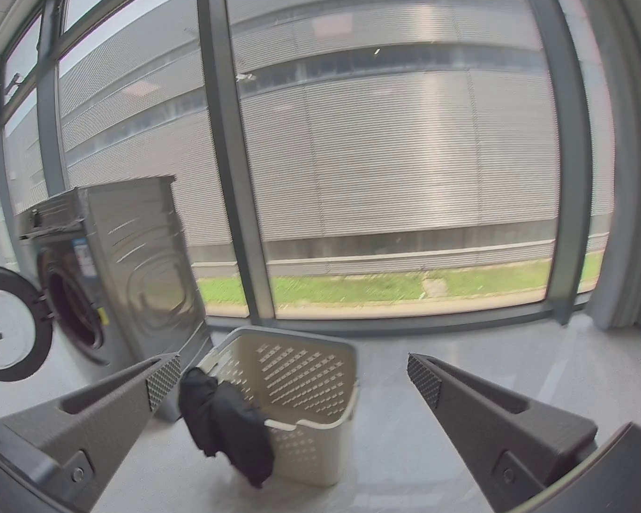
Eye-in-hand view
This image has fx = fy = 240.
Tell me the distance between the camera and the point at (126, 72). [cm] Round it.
About 83 centimetres
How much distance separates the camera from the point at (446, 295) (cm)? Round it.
About 111 centimetres
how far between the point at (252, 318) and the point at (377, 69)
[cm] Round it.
About 117 centimetres
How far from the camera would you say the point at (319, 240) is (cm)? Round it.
About 107 centimetres
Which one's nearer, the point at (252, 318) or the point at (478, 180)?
The point at (478, 180)
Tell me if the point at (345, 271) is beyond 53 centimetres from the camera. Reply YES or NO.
YES
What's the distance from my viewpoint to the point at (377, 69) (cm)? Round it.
About 77 centimetres
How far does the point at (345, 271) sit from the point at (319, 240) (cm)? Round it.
About 18 centimetres
